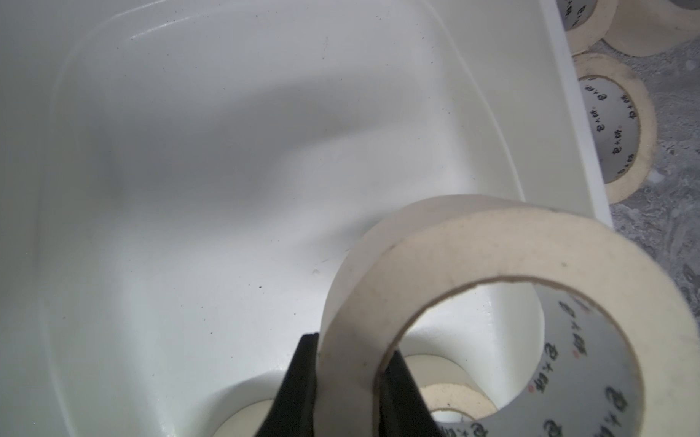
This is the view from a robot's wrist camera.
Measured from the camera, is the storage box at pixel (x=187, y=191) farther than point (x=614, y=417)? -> Yes
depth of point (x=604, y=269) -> Approx. 7 cm
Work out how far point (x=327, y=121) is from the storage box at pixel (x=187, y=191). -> Approx. 12 cm
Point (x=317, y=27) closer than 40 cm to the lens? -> Yes
